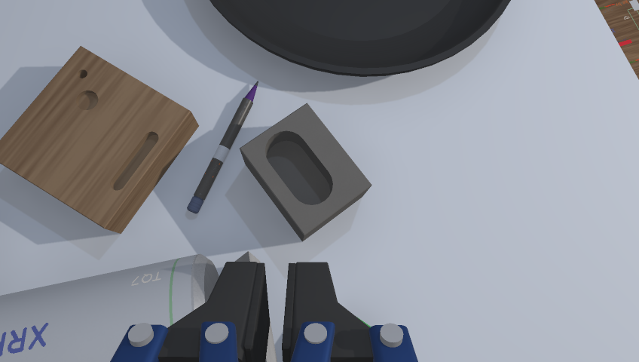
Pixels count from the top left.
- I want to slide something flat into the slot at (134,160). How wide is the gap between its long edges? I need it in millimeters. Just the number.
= 8
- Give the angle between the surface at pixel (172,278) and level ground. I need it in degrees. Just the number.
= 43
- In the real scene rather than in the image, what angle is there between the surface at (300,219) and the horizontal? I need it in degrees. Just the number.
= 1
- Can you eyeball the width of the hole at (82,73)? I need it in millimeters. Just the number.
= 6
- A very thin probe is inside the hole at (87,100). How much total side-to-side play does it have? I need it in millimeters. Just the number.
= 13
